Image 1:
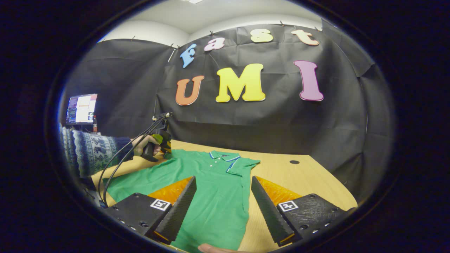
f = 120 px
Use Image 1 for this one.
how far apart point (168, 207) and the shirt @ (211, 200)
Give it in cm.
25.1

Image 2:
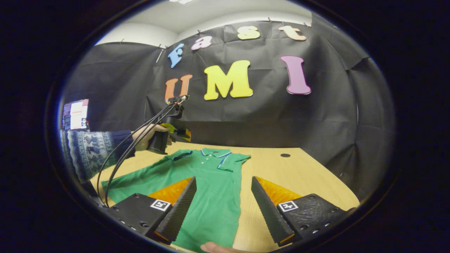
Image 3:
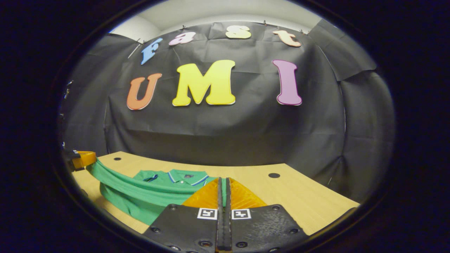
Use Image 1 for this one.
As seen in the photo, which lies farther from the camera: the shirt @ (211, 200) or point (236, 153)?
point (236, 153)

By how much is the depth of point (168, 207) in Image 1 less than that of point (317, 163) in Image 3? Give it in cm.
42.3

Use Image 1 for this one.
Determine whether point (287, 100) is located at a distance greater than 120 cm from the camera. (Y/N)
N.

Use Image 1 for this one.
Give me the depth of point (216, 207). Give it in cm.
22.4

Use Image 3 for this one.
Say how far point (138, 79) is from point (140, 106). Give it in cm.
28.4

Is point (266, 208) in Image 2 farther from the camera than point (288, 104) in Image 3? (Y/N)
N.

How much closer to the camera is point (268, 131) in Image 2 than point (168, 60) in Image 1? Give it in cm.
40.3

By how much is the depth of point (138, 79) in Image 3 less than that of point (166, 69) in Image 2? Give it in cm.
33.6

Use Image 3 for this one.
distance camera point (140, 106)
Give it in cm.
55.5

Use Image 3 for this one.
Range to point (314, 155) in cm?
49.4

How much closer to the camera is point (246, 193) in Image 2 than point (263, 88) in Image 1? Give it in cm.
34.9

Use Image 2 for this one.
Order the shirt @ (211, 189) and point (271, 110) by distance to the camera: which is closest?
shirt @ (211, 189)

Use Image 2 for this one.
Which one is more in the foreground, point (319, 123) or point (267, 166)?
point (267, 166)

